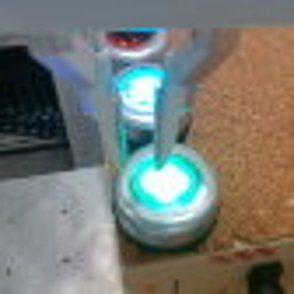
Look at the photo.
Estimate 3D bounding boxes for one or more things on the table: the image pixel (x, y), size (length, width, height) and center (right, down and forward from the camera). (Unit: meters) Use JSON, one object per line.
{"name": "round silver button light", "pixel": [173, 204], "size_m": [0.064, 0.062, 0.041], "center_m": [0.012, 0.035, 0.242]}

